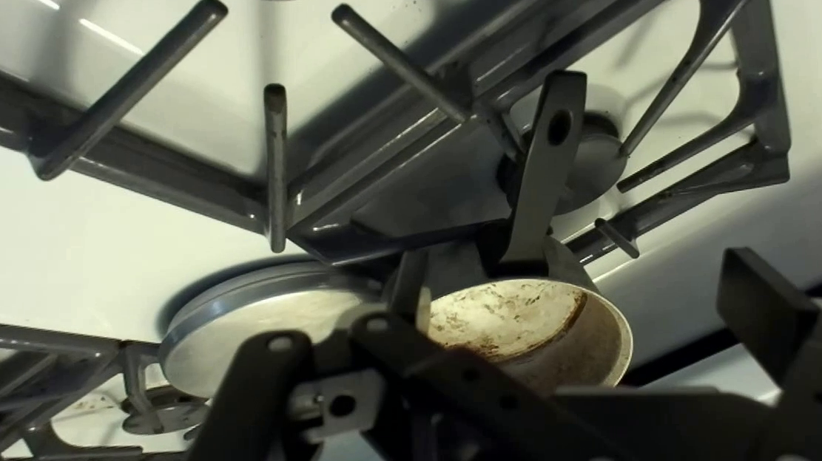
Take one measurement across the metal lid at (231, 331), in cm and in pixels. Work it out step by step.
True span ≈ 12.2 cm
Edges: (162, 367), (346, 272)
Span in the image = √((346 − 162)² + (367 − 272)²) = 207 px
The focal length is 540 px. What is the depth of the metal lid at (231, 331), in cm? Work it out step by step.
Depth = focal length × true span / span in the image = 540 × 12.2 / 207 = 31.8 cm
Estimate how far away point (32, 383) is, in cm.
32.0
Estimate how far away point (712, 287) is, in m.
0.429
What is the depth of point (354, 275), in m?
0.341
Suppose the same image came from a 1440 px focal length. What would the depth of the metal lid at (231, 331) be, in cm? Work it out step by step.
Depth = focal length × true span / span in the image = 1440 × 12.2 / 207 = 84.9 cm
